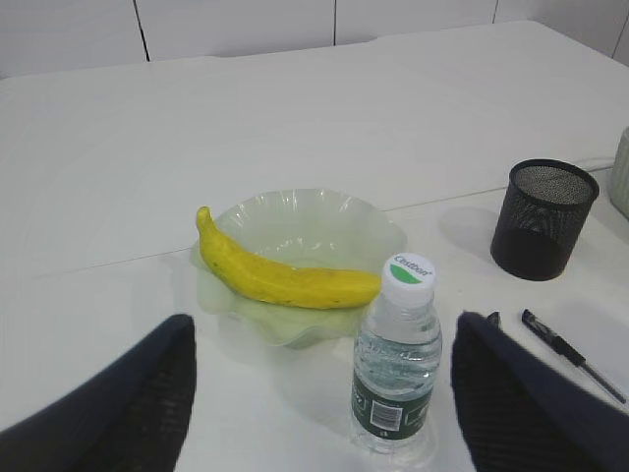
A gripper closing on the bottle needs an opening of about 57 millimetres.
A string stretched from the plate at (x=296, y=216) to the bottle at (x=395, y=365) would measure 275 millimetres.
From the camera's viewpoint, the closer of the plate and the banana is the banana.
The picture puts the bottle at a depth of 312 millimetres.
